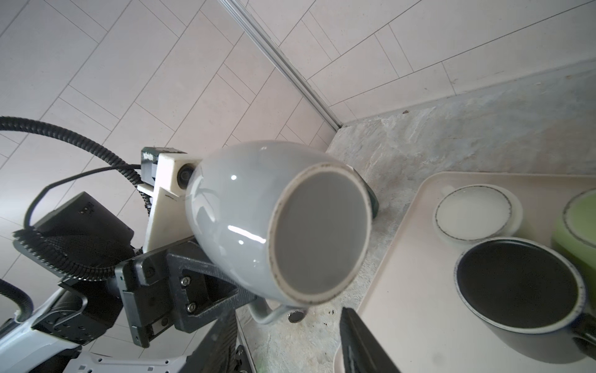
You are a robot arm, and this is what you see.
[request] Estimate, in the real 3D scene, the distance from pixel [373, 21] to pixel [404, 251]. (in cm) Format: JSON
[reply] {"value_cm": 45.8}
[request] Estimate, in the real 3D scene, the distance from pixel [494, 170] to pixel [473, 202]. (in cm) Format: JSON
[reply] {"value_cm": 13.7}
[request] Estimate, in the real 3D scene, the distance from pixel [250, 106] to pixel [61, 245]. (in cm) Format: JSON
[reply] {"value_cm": 62.5}
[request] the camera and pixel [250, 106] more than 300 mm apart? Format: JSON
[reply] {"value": true}
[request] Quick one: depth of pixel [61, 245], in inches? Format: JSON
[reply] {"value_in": 7.1}
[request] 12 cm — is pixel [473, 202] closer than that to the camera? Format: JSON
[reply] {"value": false}
